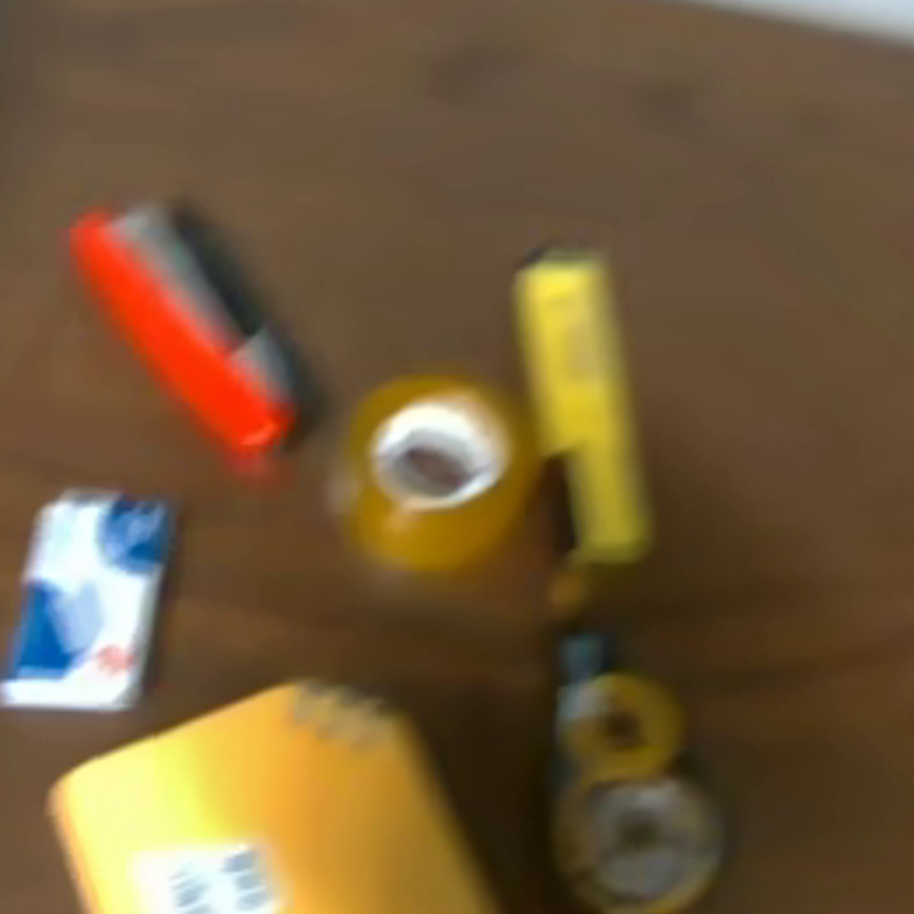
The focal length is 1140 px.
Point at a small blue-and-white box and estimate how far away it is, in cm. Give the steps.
Pixel: (106, 530)
Opposite edges: (65, 704), (107, 494)
Size in the image = √((107 − 65)² + (704 − 494)²) = 214 px
Real size ≈ 5.7 cm
Depth = focal length × real size / size in the image = 1140 × 5.7 / 214 = 30.4 cm
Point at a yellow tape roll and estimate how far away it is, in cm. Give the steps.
Pixel: (439, 442)
Opposite edges: (412, 567), (459, 380)
Size in the image = √((459 − 412)² + (567 − 380)²) = 193 px
Real size ≈ 5.8 cm
Depth = focal length × real size / size in the image = 1140 × 5.8 / 193 = 34.3 cm
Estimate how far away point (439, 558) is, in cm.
32.4
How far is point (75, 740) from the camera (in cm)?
28.2
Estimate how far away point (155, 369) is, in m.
0.346
